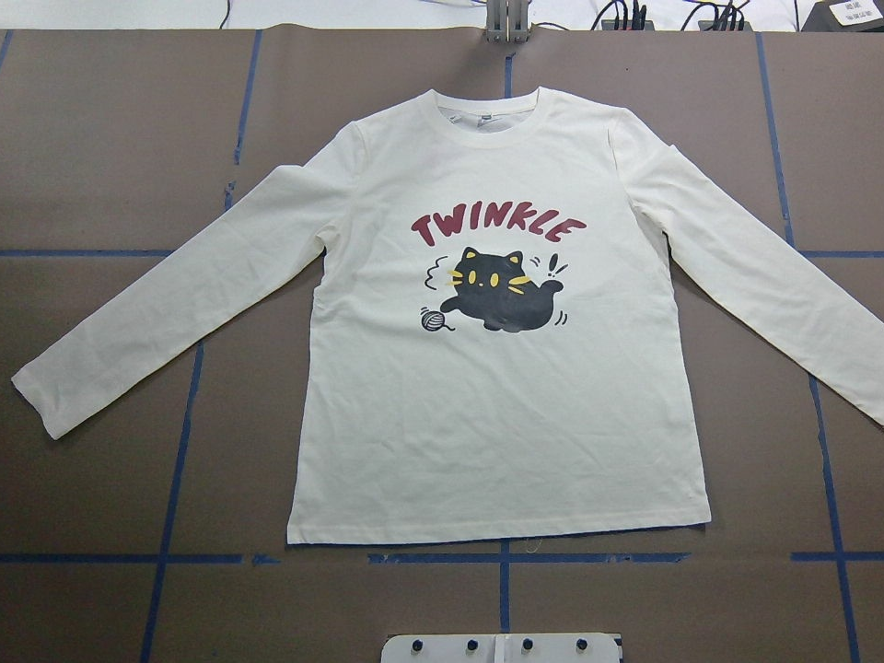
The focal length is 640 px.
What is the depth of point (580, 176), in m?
0.941
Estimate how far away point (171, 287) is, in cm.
86.9
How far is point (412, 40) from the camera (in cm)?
103.3
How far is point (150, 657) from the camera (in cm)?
71.1
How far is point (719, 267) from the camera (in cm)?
89.5
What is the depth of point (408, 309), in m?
0.861
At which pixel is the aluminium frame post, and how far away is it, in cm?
(507, 21), 99.3 cm
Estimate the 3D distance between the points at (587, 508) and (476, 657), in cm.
20.5
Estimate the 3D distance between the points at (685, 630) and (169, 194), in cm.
90.0
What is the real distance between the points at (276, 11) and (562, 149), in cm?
65.3
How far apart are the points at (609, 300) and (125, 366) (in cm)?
63.5
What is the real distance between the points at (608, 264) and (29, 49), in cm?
97.9
